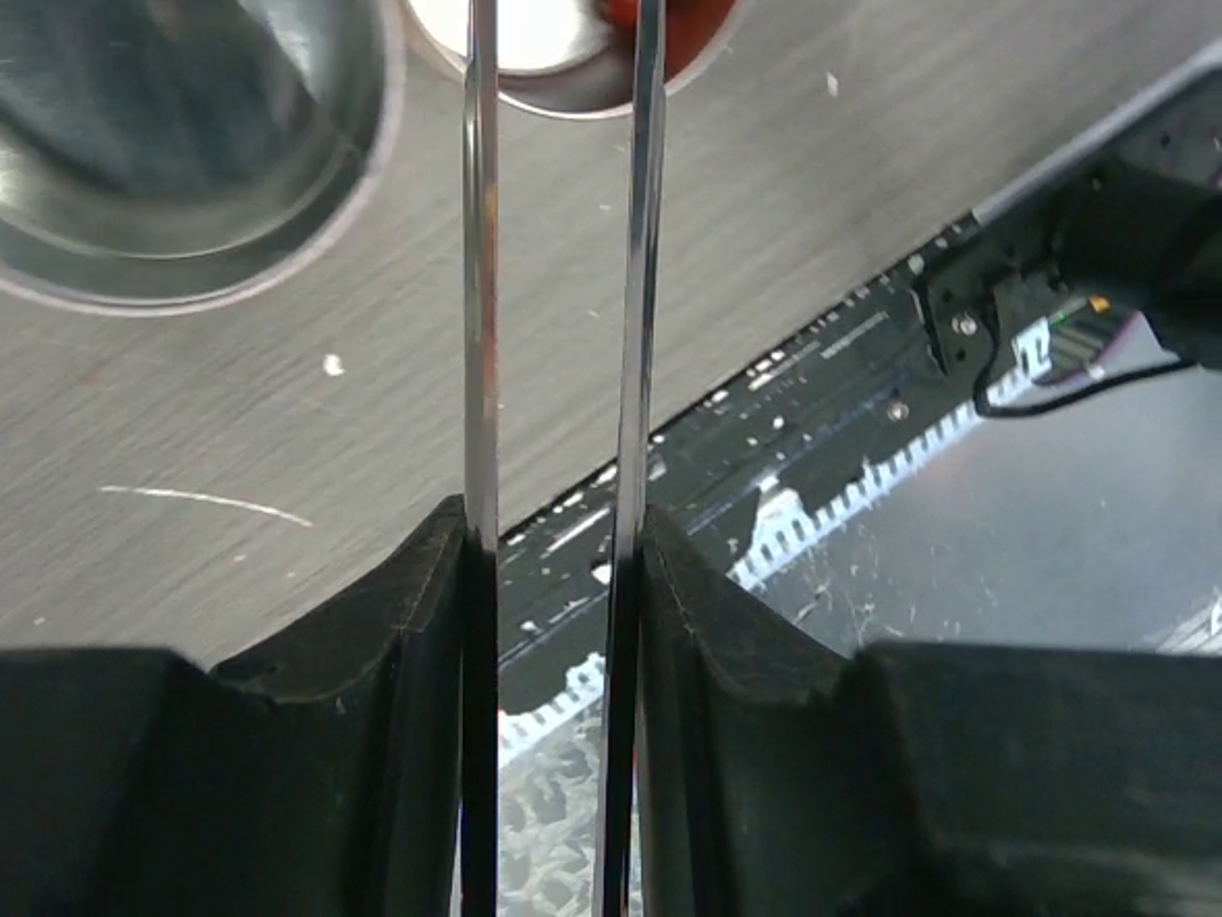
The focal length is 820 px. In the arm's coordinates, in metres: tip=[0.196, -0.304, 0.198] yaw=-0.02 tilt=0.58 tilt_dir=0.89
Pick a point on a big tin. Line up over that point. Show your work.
Big tin: pixel (146, 108)
Where the gripper would land: (366, 272)
Gap right in the image: about -0.065 m
Gap up in the image: about 0.058 m
Image right, in the arm's axes = (cos(yaw), sin(yaw)) = (cos(-0.02), sin(-0.02)) = (1.000, -0.020)
Image up, in the arm's axes = (-sin(yaw), cos(yaw)) = (0.020, 1.000)
Move = gap right * image right + gap up * image up = -0.065 * (1.000, -0.020) + 0.058 * (0.020, 1.000) = (-0.064, 0.059) m
Goal = tip + move = (0.196, -0.304) + (-0.064, 0.059) = (0.132, -0.245) m
Distance to move = sqrt((-0.064)^2 + 0.059^2) = 0.087 m
Lined up before the move (within 0.02 m)? 0.087 >= 0.02, so no
